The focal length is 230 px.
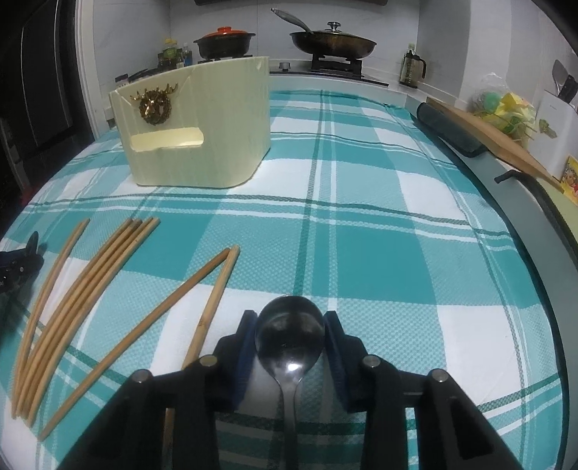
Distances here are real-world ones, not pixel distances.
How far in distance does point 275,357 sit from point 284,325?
0.016 metres

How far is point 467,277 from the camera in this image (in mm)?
146

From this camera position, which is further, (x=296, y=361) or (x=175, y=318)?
(x=175, y=318)

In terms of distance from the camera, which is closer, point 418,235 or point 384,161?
point 418,235

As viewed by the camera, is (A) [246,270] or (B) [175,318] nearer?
(B) [175,318]

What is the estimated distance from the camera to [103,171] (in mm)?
280

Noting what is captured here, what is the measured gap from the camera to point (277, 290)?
0.142 m

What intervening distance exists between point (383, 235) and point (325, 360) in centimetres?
11.0

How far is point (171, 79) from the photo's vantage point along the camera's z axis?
0.143 m

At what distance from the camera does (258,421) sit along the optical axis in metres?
0.086

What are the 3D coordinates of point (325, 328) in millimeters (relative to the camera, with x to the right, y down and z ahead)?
(18, 45, 106)

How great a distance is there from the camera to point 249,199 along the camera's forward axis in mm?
207

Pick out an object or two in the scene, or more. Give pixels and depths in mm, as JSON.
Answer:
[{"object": "round spoon", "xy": [290, 336], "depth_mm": 97}, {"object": "cream holder", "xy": [202, 133], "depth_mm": 181}, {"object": "checked cloth", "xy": [369, 205], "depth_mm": 204}]

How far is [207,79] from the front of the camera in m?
0.145

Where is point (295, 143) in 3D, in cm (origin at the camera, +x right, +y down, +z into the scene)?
(0.8, -12.5, 29.8)

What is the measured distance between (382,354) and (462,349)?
61 mm

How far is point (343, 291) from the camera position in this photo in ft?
0.462

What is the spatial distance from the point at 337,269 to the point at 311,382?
7.7cm
